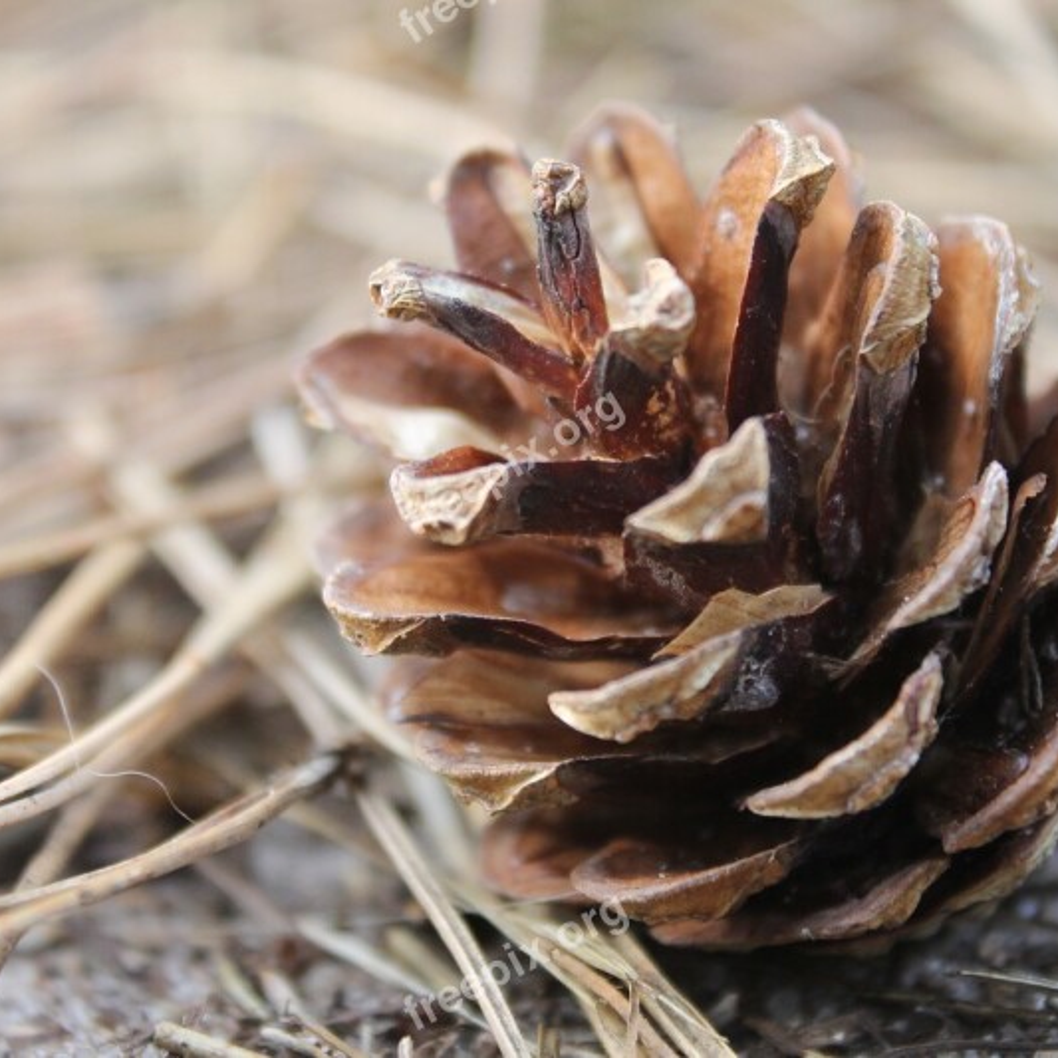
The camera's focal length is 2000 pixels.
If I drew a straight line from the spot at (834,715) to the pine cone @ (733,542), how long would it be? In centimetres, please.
1.3 centimetres
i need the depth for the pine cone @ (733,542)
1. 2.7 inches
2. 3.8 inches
2
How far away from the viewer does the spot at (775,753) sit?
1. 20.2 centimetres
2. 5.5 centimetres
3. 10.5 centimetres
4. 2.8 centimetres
3
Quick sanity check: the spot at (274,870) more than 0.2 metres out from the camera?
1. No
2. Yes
1
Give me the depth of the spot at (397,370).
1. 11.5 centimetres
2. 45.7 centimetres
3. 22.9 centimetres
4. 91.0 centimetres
1
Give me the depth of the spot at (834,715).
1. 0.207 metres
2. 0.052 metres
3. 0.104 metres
3
